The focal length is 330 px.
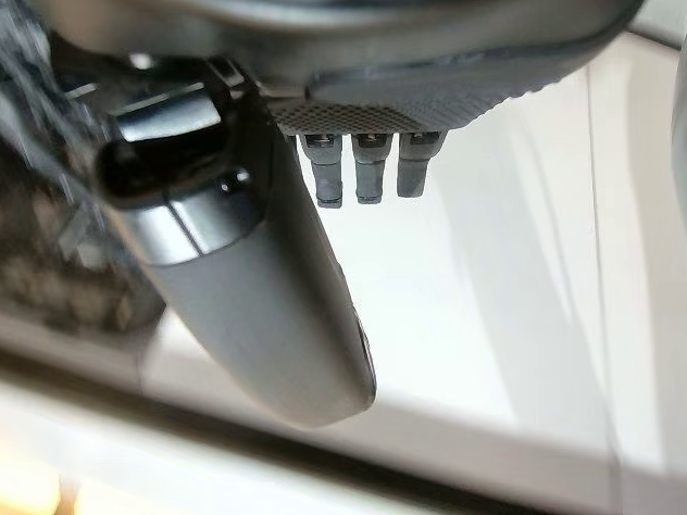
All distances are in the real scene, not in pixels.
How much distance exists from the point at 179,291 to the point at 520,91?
6.9 cm

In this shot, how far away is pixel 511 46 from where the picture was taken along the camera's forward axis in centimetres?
5.0

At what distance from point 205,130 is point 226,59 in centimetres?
1.1

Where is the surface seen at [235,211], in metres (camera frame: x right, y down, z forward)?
(-0.016, -0.007, 0.048)

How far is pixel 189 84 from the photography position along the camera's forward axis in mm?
48

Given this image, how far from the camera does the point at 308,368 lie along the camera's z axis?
0.069 metres

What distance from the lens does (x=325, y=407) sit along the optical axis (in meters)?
0.079

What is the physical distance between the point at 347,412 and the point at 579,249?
462mm

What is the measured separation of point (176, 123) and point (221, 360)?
0.042 meters

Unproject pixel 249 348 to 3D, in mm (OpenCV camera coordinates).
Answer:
(-18, 17, 61)

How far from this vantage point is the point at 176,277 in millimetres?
51

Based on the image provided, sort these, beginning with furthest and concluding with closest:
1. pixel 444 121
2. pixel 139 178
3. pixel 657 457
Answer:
pixel 657 457
pixel 444 121
pixel 139 178

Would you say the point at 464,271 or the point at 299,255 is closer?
the point at 299,255

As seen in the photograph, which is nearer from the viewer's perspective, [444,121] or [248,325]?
[248,325]

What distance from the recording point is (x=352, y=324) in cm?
7.6

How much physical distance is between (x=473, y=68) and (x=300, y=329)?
0.176 feet

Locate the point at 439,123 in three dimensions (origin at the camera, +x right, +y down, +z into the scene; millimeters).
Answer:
(23, -32, 81)

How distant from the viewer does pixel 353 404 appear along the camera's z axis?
0.084 m

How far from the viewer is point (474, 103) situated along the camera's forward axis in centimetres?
6.8

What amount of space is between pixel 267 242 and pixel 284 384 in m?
0.034

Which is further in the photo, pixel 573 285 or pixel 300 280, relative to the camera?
pixel 573 285

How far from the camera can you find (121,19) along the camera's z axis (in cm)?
4.2

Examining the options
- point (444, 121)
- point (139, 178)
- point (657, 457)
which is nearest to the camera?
point (139, 178)
